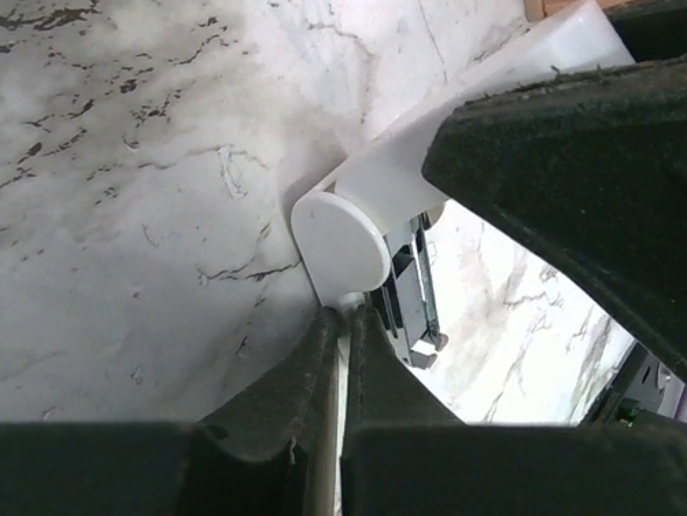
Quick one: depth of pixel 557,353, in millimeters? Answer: About 279mm.
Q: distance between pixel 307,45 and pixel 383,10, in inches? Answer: My estimate is 1.1in.
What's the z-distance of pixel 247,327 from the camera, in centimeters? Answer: The camera is 13.6cm from pixel 247,327.
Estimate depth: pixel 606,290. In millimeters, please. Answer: I'd say 86mm.
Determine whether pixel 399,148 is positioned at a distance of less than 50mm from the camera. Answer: no
